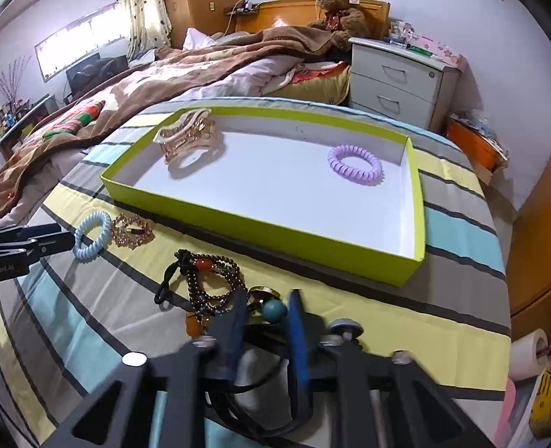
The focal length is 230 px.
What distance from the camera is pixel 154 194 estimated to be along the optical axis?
0.507 feet

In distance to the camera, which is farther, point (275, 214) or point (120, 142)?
point (120, 142)

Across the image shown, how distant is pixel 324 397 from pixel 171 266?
0.126 meters

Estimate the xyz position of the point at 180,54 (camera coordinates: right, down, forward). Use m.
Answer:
(-0.615, -1.162, 1.156)

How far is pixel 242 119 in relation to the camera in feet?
0.826

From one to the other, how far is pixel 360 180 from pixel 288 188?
6.6cm

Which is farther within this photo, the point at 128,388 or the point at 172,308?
the point at 172,308

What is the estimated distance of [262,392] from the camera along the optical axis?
0.328 ft

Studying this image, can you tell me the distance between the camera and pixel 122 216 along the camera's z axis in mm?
186

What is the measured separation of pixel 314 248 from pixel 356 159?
0.425 ft

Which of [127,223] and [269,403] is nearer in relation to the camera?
[269,403]

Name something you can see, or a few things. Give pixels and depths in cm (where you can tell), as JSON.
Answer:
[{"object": "teal bead", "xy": [274, 310], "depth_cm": 11.5}, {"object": "green tray", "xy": [267, 227], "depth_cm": 13.3}, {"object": "purple coil hair tie", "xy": [356, 164]}, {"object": "beaded bracelet", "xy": [207, 283]}]

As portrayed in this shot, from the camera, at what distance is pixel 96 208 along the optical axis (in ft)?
0.651

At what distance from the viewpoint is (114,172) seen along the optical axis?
0.196m

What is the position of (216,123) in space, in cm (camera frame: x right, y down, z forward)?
(-7.3, -12.7, 26.5)

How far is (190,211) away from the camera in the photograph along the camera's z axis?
0.506ft

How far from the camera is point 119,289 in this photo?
140mm

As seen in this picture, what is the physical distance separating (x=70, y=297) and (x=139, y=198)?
0.360ft
